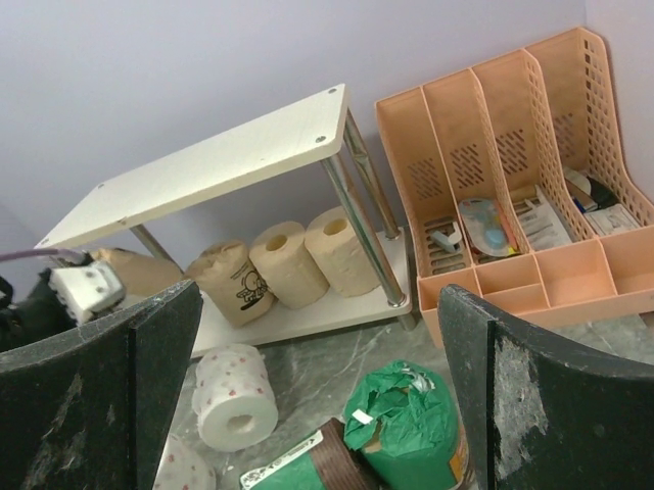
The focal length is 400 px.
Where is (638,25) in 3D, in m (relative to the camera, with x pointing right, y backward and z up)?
(0.353, -0.463, 0.253)

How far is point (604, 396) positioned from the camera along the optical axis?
0.205ft

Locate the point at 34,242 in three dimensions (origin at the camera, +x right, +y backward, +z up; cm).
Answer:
(-72.1, -95.3, -0.1)

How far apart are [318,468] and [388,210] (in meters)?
0.421

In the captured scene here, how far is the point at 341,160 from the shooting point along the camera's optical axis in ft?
1.549

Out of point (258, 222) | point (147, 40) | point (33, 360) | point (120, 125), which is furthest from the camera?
point (258, 222)

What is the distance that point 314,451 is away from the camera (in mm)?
436

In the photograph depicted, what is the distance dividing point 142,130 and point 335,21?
0.426 meters

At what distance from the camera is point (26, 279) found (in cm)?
90.9

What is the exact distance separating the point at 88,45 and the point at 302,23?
384mm

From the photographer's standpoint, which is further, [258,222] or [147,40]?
[258,222]

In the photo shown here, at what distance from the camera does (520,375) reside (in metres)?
0.089

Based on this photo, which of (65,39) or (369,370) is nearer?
(369,370)

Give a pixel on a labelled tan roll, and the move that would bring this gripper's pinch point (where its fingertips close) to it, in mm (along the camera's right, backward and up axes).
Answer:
(233, 288), offset (-161, -504, -58)

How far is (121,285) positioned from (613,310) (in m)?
0.601

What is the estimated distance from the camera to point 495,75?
2.113 feet

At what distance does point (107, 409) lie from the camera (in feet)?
0.278

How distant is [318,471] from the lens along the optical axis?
1.373ft
